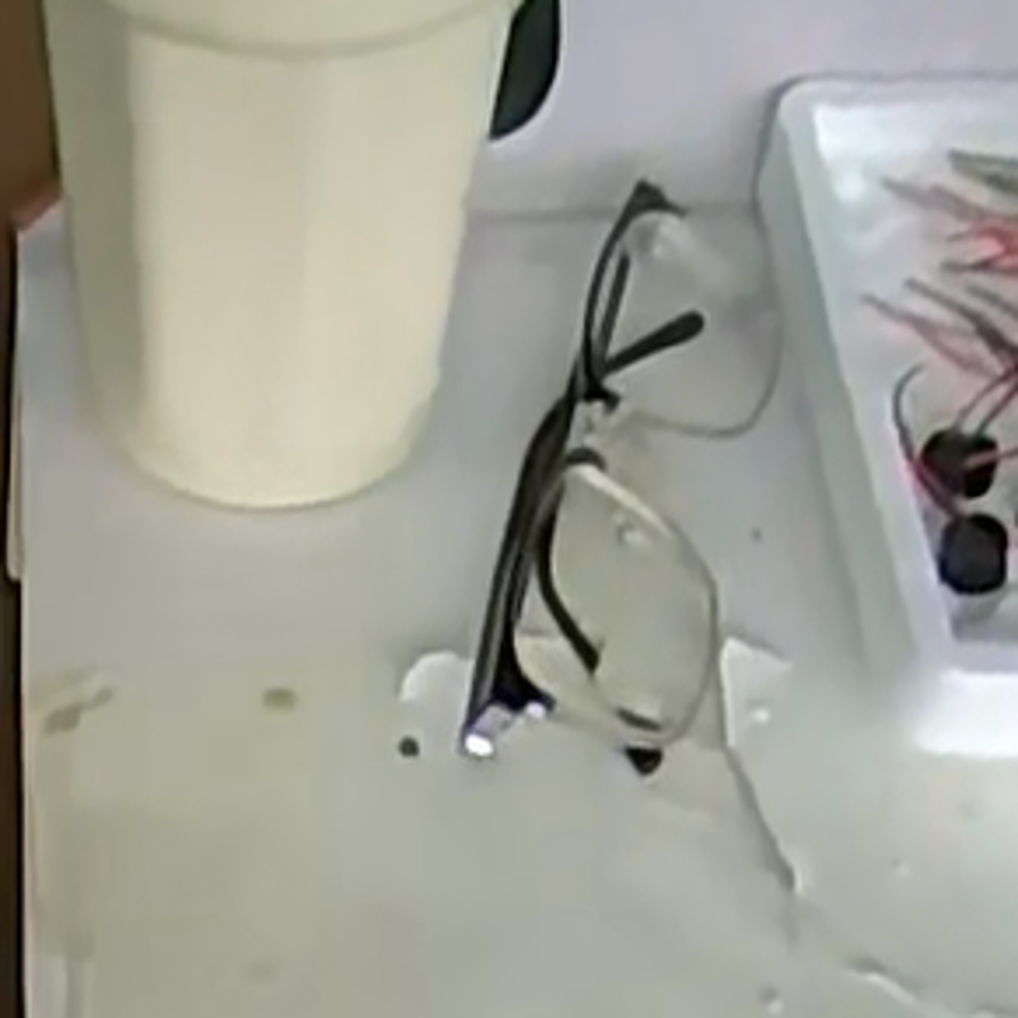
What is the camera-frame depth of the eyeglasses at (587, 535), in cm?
44.3
